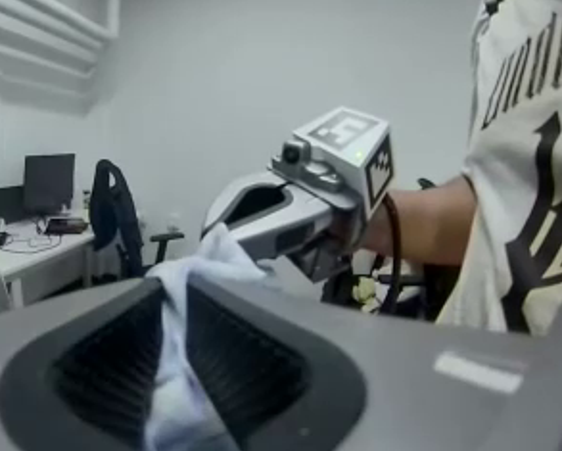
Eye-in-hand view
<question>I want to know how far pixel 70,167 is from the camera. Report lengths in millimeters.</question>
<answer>It's about 1690 millimeters away.</answer>
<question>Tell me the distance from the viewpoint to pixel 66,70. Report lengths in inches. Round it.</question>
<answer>Close to 61 inches.</answer>
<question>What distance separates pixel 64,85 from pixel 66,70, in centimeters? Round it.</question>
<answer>~13 centimeters</answer>
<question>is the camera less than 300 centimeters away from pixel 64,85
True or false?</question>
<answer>true</answer>
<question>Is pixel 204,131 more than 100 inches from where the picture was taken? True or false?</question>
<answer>false</answer>
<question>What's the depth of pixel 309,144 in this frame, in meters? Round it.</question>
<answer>The camera is 0.27 meters from pixel 309,144.</answer>
